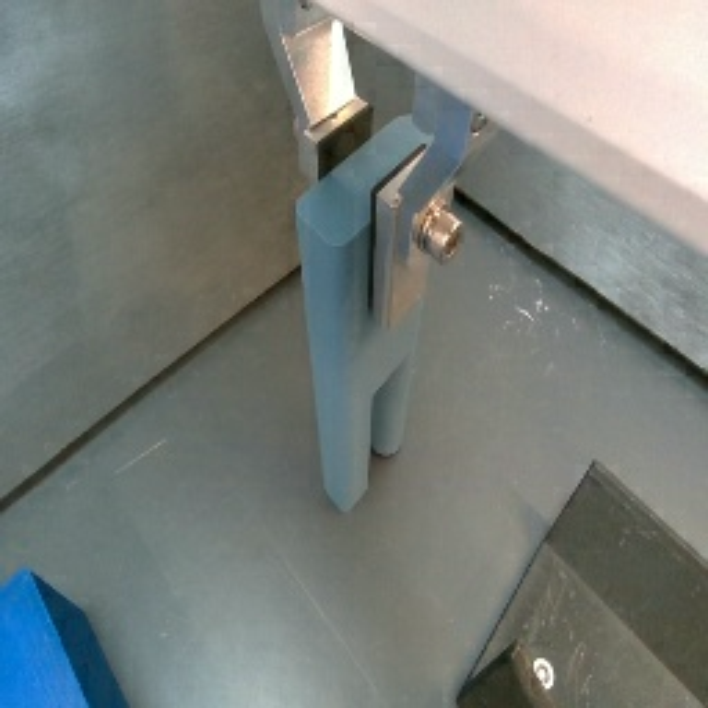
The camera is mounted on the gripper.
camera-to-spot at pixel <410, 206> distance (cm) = 12.2
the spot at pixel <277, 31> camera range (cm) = 11.6
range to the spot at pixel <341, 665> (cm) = 20.0
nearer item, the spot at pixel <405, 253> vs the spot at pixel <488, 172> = spot at pixel <405, 253>
